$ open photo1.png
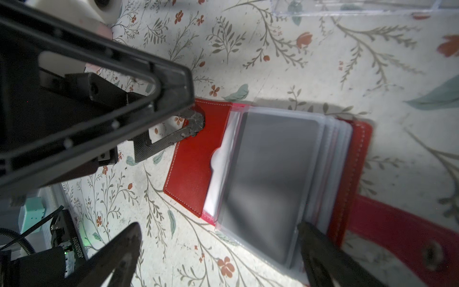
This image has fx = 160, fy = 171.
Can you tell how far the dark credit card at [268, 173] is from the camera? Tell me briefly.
Depth: 10.9 cm.

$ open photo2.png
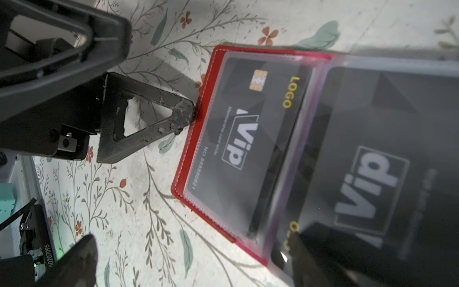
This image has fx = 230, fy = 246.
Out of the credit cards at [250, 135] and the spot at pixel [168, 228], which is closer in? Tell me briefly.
The credit cards at [250, 135], I think.

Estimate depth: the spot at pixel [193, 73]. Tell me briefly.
I'd estimate 17.7 cm.

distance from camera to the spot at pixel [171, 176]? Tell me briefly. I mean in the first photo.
Roughly 18.4 cm from the viewpoint.

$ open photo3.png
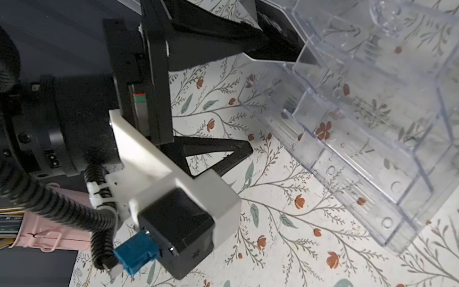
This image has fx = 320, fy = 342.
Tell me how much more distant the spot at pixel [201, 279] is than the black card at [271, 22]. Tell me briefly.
by 11.9 cm

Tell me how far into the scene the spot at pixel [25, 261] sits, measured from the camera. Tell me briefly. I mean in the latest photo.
63.8 cm, roughly.

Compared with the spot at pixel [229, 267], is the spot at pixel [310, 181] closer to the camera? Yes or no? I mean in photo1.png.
Yes.

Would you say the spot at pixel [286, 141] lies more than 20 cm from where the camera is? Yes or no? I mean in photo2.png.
No.

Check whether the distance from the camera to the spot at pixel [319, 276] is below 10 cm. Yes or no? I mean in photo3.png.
No.

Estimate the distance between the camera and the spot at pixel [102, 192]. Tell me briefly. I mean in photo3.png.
Depth: 19.8 cm.

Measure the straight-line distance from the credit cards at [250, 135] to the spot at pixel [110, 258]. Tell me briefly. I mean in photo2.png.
Looks like 17.8 cm.

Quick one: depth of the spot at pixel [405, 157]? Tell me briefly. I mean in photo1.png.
Looks like 9.1 cm.

